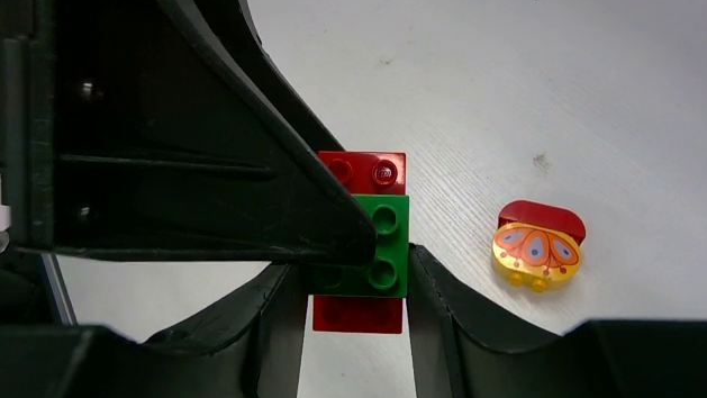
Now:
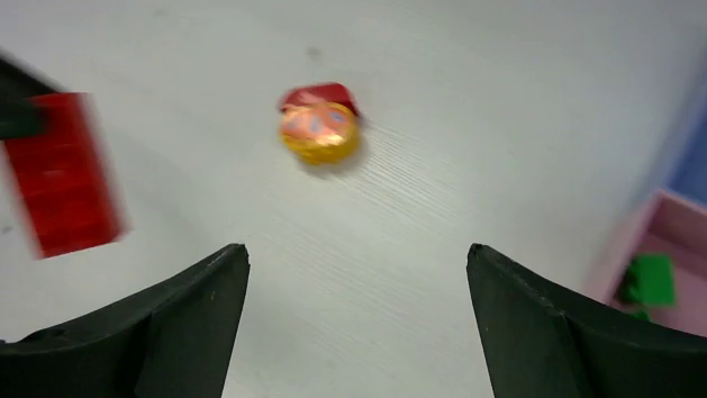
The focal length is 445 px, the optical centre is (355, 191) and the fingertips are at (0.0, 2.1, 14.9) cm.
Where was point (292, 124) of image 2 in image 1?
[509, 238]
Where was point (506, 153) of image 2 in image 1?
out of view
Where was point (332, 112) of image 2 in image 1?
[559, 244]
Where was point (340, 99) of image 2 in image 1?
[572, 231]
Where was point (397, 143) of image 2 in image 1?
[615, 297]
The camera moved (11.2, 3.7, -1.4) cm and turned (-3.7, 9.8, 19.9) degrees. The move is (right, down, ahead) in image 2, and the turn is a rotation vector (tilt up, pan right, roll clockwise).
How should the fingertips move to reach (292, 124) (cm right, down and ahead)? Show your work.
In image 1: (509, 238)
Lens distortion: small
Without the rotation = (509, 238) rotated by (3.7, -9.8, -19.9) degrees = (431, 168)
Disparity in x = 431 - 292 = 139 px
Pixels from centre = 431 - 355 = 76 px
Depth = (focal length × move right - pixels from centre × move ahead) / disparity = (445 × 11.2 - 76 × (-1.4)) / 139 = (4984 - (-106.4)) / 139 = 5090.4 / 139 = 36.6 cm
Right of the camera = (x - centre x) × depth / focal length = (292 - 355) × 36.6 / 445 = -5.2 cm
Down from the camera = (y - centre y) × depth / focal length = (124 - 191) × 36.6 / 445 = -5.5 cm
From the fingertips = (right, down, depth) - fingertips = (-5.2, -5.5, 36.6) - (0.0, 2.1, 14.9) = (-5.2, -7.6, 21.7) cm
If I closed now, would that point be between the fingertips? no
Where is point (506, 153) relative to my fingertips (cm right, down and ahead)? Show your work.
In image 1: out of view, so can't triangulate
Depth ≈ 34.8 cm
Right of the camera = (x - centre x) × depth / focal length = (506 - 355) × 34.8 / 445 = 11.8 cm
Down from the camera = (y - centre y) × depth / focal length = (153 - 191) × 34.8 / 445 = -3.0 cm
From the fingertips = (right, down, depth) - fingertips = (11.8, -3.0, 34.8) - (0.0, 2.1, 14.9) = (11.8, -5.1, 19.9) cm
If I closed now, would that point be between the fingertips? no
